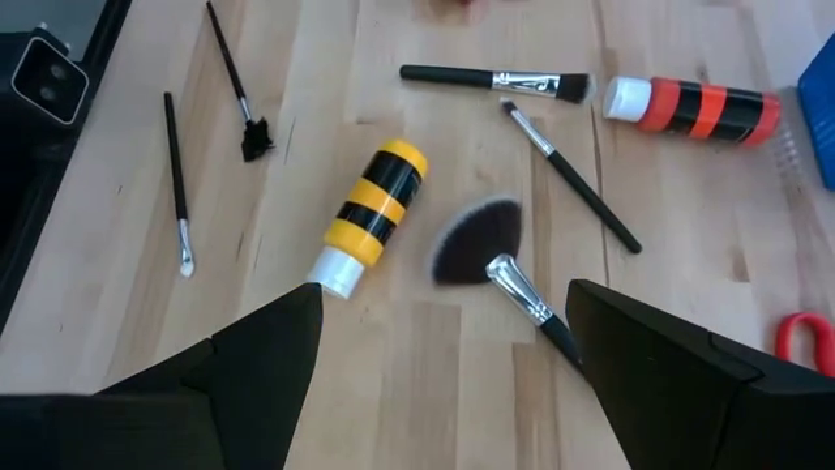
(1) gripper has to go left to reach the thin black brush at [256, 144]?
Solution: Yep.
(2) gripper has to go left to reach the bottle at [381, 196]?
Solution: Yep.
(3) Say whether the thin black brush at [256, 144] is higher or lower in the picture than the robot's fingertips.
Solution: Higher.
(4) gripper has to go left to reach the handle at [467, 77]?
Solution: Nope.
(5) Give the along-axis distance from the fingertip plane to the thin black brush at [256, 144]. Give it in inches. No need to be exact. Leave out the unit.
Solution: 8
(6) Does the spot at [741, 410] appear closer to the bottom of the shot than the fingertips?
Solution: Yep.
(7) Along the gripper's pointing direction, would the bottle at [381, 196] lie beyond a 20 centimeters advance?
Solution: Nope.
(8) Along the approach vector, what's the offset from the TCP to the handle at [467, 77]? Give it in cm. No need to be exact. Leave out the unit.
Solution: 22
